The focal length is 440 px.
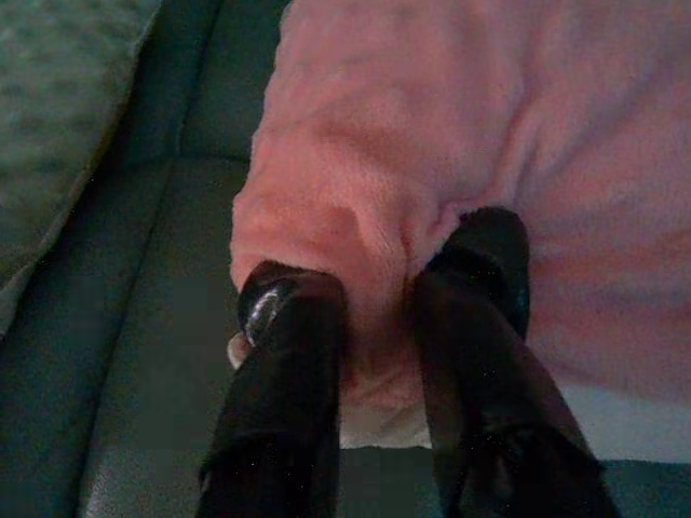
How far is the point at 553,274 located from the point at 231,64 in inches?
8.17

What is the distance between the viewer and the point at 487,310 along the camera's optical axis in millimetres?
75

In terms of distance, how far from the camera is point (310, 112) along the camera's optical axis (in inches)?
4.42

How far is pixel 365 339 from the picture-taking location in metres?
0.091

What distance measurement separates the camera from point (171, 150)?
215mm

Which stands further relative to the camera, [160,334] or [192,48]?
[192,48]

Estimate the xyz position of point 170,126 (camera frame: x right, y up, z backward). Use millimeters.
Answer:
(-90, 66, -221)

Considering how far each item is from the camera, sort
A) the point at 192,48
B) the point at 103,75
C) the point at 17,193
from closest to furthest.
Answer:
the point at 17,193
the point at 103,75
the point at 192,48

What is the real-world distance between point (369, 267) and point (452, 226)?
0.021 meters

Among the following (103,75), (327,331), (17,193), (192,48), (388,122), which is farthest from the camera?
(192,48)

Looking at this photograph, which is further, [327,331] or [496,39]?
[496,39]

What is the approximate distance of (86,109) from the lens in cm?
17.8

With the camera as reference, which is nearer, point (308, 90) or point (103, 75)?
point (308, 90)

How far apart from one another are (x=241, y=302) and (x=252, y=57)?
18.7cm

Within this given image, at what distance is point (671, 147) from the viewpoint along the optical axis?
10.0 centimetres

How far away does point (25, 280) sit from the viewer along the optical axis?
155 mm

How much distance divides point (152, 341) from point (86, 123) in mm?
94

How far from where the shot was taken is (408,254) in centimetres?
9.3

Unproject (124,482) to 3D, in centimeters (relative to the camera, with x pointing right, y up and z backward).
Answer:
(-7.1, -7.2, -13.9)

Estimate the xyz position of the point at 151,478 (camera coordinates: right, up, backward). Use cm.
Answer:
(-6.2, -7.0, -13.9)

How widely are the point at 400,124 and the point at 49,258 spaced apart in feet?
0.486

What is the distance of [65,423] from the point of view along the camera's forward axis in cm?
14.7

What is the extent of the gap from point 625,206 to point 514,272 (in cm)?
3.5
